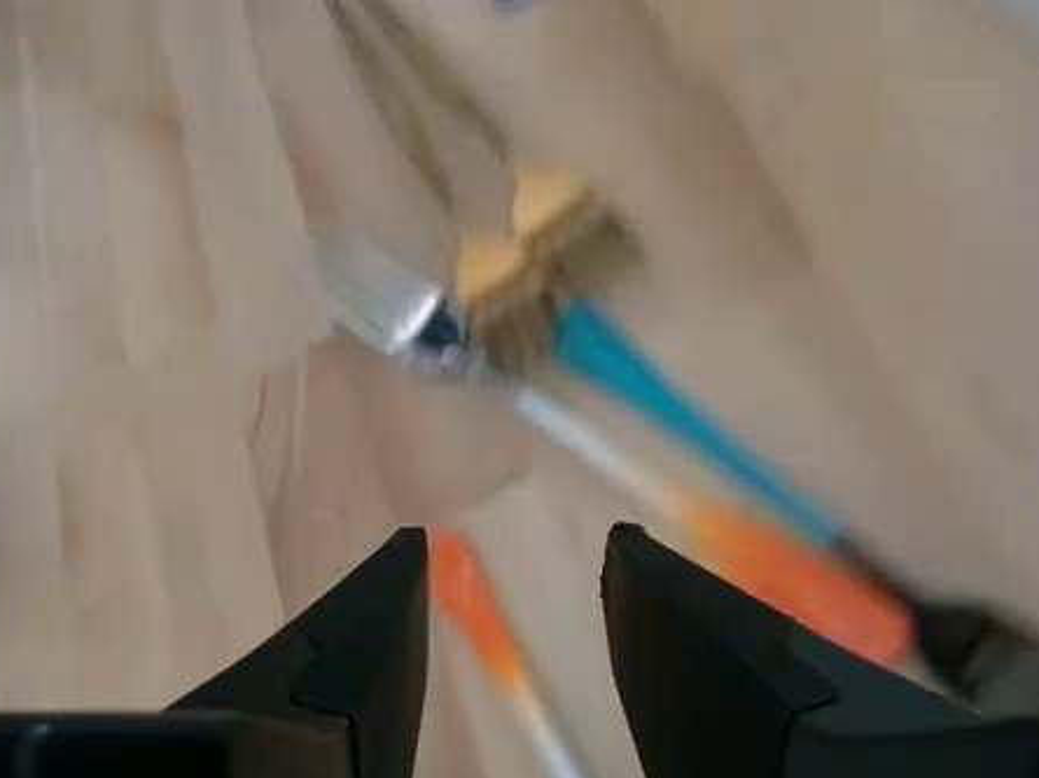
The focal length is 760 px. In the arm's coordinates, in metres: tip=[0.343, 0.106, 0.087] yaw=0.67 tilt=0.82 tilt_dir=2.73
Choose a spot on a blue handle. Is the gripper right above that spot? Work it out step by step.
Blue handle: at (601, 353)
Going straight down, the gripper lands at: (666, 614)
Gap right in the image ~ -0.010 m
Gap up in the image ~ 0.072 m
Image right, in the arm's axes = (cos(yaw), sin(yaw)) = (cos(0.67), sin(0.67)) = (0.784, 0.621)
Image up, in the arm's axes = (-sin(yaw), cos(yaw)) = (-0.621, 0.784)
Move = gap right * image right + gap up * image up = -0.010 * (0.784, 0.621) + 0.072 * (-0.621, 0.784) = (-0.053, 0.050) m
Goal = tip + move = (0.343, 0.106) + (-0.053, 0.050) = (0.290, 0.156) m
Distance to move = sqrt((-0.053)**2 + 0.050**2) = 0.073 m
Lined up (within 0.02 m)? 0.073 >= 0.02, so no
